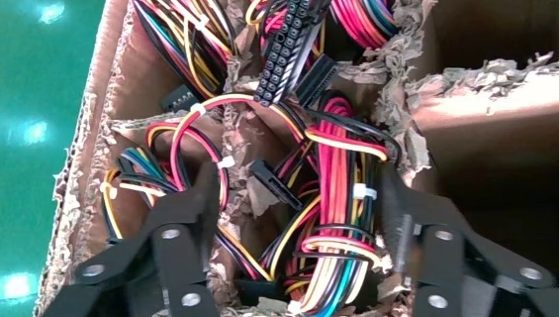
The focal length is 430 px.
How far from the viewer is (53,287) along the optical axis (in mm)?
213

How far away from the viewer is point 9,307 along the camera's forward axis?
1.48 metres

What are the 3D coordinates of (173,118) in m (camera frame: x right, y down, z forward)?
(-0.054, -0.020, 0.222)

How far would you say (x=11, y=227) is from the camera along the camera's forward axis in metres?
1.58

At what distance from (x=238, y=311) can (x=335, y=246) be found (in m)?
0.06

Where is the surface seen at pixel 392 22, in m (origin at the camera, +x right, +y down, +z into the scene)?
(0.054, -0.065, 0.209)

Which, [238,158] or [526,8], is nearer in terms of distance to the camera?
[238,158]

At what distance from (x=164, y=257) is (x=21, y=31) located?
2203 millimetres

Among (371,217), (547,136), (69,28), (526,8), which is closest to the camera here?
(371,217)

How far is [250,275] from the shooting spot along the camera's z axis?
191 mm

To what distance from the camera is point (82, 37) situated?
176.5cm

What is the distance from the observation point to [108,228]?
0.692 feet

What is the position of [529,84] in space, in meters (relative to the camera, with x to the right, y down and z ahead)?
(0.090, -0.026, 0.155)

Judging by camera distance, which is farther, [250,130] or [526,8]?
[526,8]

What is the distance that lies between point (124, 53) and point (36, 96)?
175.0 centimetres

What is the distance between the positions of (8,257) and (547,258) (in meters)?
1.73

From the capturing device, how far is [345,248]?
0.14 meters

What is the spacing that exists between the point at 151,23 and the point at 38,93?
175.6cm

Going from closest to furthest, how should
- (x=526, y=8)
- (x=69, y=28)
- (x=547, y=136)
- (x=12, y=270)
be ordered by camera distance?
(x=547, y=136), (x=526, y=8), (x=12, y=270), (x=69, y=28)

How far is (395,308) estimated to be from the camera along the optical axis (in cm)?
15.4

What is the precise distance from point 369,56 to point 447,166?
0.10 metres

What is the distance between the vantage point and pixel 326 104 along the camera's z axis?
18.1 centimetres

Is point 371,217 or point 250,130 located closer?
point 371,217
